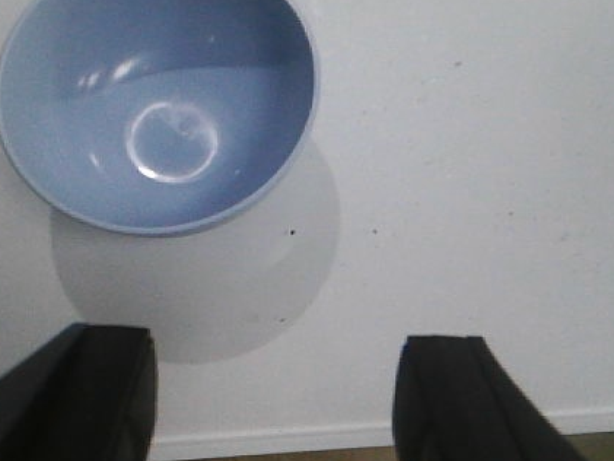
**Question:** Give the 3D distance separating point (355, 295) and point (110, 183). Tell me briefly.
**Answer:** Just about 12.8 centimetres.

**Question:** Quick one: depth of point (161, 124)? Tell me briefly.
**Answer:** Roughly 34.7 centimetres.

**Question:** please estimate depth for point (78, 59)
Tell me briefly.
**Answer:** Looks like 33.2 centimetres.

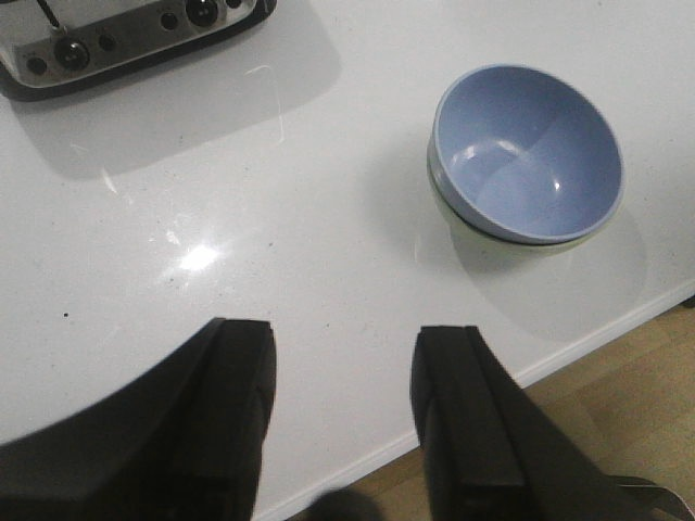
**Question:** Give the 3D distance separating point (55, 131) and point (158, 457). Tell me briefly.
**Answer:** Just about 48.1 centimetres.

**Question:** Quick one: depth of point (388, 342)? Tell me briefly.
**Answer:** Roughly 37.2 centimetres.

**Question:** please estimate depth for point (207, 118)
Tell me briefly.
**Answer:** Looks like 47.7 centimetres.

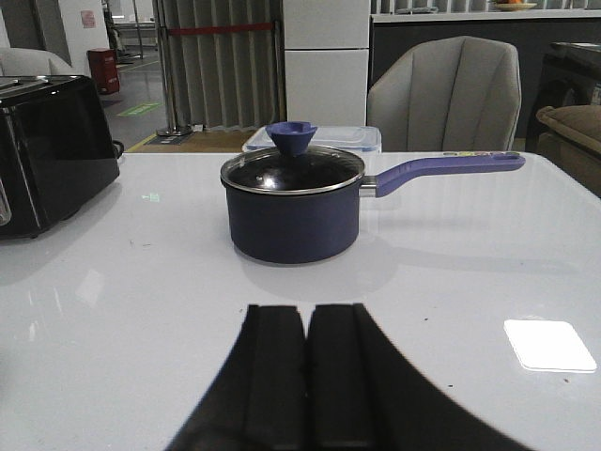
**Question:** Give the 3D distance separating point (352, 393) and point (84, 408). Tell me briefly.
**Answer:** Just about 32.6 centimetres.

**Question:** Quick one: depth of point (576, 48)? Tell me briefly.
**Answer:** Roughly 191.1 centimetres.

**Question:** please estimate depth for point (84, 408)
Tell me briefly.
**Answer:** Looks like 34.3 centimetres.

